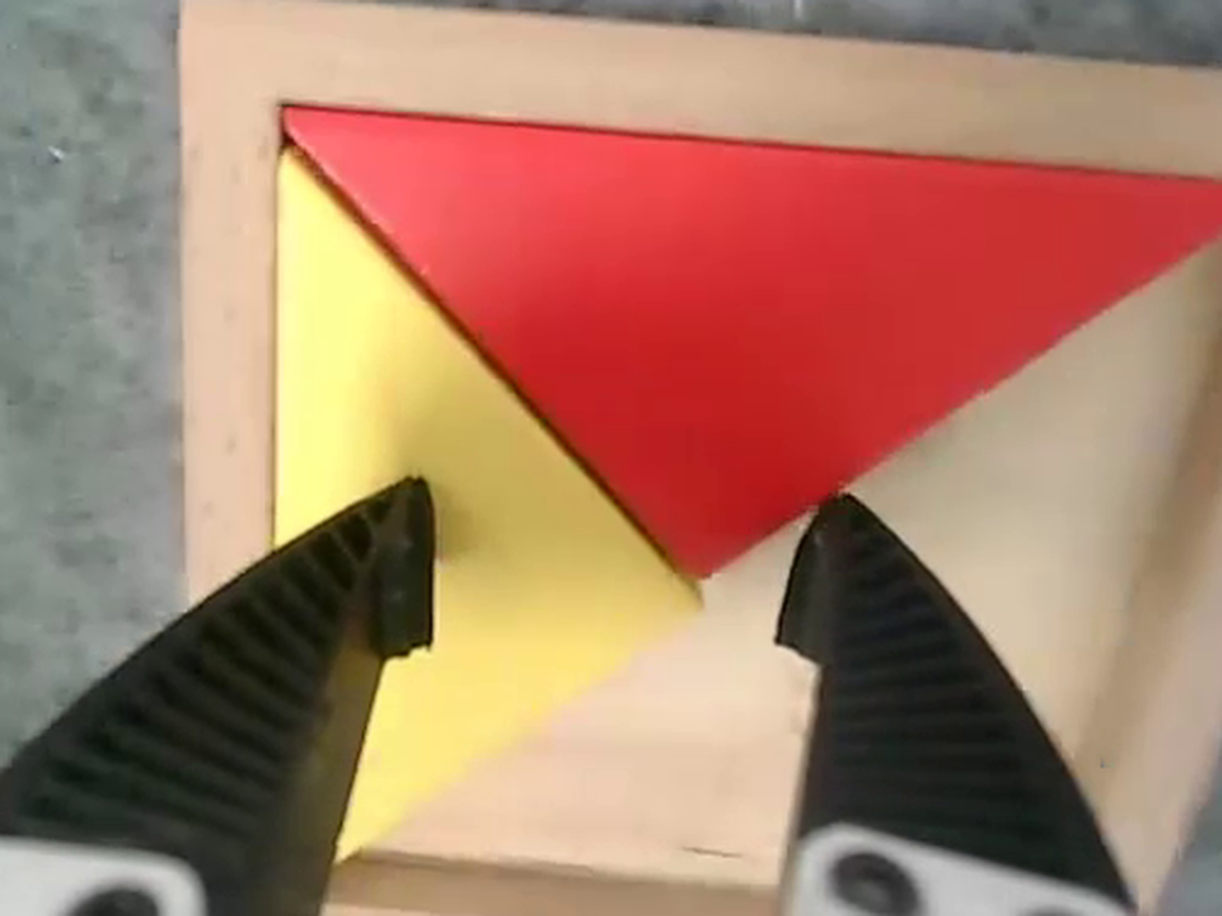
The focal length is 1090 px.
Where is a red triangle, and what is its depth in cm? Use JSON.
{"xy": [730, 321], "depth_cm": 11.7}
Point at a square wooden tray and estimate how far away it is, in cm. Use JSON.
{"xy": [1079, 504], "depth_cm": 12.8}
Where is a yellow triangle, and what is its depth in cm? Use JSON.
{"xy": [552, 589], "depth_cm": 12.9}
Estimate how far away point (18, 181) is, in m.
0.12
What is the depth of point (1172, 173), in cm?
11.1
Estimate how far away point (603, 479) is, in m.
0.13
